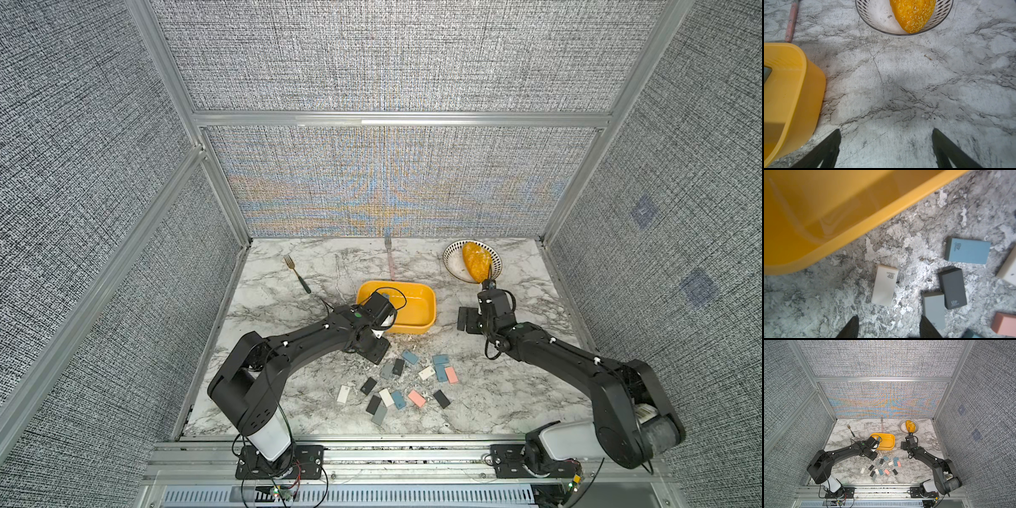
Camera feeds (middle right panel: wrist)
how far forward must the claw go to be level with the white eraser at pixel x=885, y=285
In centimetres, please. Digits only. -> 3.5
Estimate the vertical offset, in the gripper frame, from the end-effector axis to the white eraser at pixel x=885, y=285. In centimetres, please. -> 0.9 up
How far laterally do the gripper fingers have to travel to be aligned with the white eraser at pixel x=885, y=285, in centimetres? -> 0.2 left
